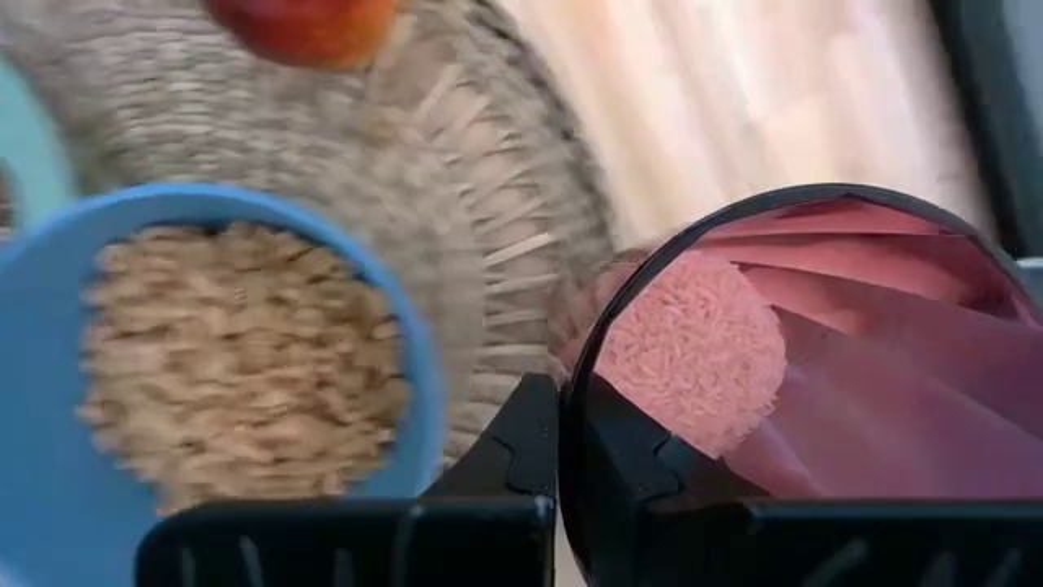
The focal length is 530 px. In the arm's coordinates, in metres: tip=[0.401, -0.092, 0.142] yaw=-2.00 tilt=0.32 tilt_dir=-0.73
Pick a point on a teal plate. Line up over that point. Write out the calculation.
Teal plate: at (35, 163)
Going straight down, the gripper lands at: (509, 320)
Gap right in the image ~ -0.184 m
Gap up in the image ~ 0.063 m
Image right, in the arm's axes = (cos(yaw), sin(yaw)) = (cos(-2.00), sin(-2.00)) = (-0.416, -0.909)
Image up, in the arm's axes = (-sin(yaw), cos(yaw)) = (0.909, -0.416)
Move = gap right * image right + gap up * image up = -0.184 * (-0.416, -0.909) + 0.063 * (0.909, -0.416) = (0.134, 0.141) m
New position = tip + move = (0.401, -0.092) + (0.134, 0.141) = (0.535, 0.049) m
Length of the move = sqrt(0.134**2 + 0.141**2) = 0.195 m
Lined up to begin with (within 0.02 m)? 0.195 >= 0.02, so no
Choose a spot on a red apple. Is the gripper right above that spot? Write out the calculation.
Red apple: at (305, 33)
Going straight down, the gripper lands at: (509, 320)
Gap right in the image ~ -0.071 m
Gap up in the image ~ 0.098 m
Image right, in the arm's axes = (cos(yaw), sin(yaw)) = (cos(-2.00), sin(-2.00)) = (-0.416, -0.909)
Image up, in the arm's axes = (-sin(yaw), cos(yaw)) = (0.909, -0.416)
Move = gap right * image right + gap up * image up = -0.071 * (-0.416, -0.909) + 0.098 * (0.909, -0.416) = (0.119, 0.024) m
New position = tip + move = (0.401, -0.092) + (0.119, 0.024) = (0.520, -0.068) m
Length of the move = sqrt(0.119**2 + 0.024**2) = 0.121 m
Lined up (within 0.02 m)? 0.121 >= 0.02, so no
